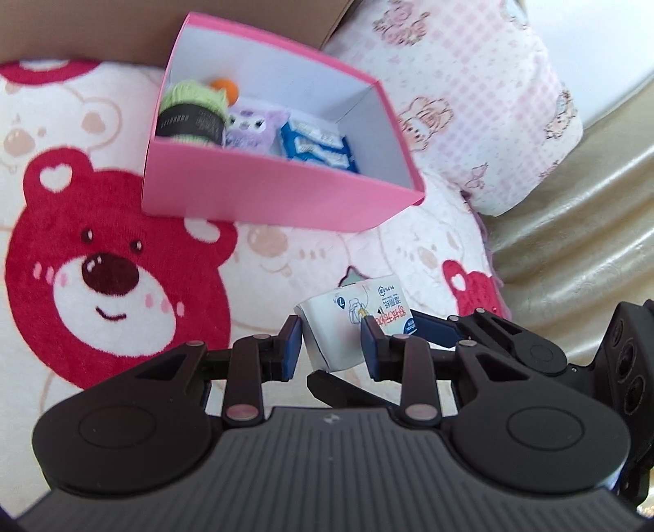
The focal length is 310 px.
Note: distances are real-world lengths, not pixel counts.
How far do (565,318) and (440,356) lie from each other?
0.817m

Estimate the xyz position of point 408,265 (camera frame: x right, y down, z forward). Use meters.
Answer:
(0.116, 0.020, 0.437)

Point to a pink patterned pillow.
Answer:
(470,102)

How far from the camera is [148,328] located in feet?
0.711

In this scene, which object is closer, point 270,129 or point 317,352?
point 317,352

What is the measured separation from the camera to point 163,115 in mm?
232

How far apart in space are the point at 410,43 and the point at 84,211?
0.457 metres

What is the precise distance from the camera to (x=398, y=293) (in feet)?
0.653

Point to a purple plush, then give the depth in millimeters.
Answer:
(254, 127), 318 millimeters

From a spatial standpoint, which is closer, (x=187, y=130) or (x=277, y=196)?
(x=187, y=130)

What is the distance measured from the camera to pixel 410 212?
49.2 cm

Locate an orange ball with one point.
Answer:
(224, 86)

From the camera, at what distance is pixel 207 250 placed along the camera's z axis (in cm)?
27.9

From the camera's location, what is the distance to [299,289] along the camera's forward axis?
0.324 m

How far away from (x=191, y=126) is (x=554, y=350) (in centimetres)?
33.0

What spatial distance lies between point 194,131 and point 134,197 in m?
0.092

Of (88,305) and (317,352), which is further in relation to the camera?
(88,305)

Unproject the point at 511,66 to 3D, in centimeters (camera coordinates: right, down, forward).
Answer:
(31.7, -32.4, 38.8)

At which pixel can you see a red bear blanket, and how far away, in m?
(110, 270), 0.214 m

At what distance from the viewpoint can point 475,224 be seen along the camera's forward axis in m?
0.620

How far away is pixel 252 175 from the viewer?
0.237 metres

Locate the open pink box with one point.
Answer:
(278, 201)
